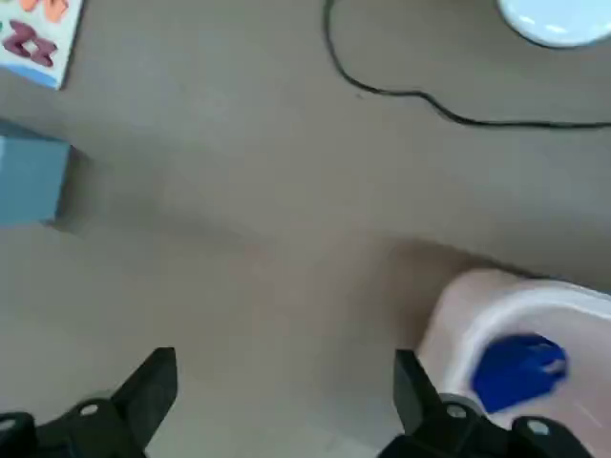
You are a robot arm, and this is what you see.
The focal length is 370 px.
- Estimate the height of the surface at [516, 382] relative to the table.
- Its height is 2cm.
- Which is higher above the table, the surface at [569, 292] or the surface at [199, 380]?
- It's the surface at [569, 292].
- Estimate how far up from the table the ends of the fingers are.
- The drop is 25cm.
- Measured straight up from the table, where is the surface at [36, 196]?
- It's 3cm up.
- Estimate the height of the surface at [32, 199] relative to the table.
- It's 4cm up.
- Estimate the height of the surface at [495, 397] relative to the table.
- It's 2cm up.
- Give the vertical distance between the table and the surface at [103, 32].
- Its height is 0cm.
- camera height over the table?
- It's 39cm up.
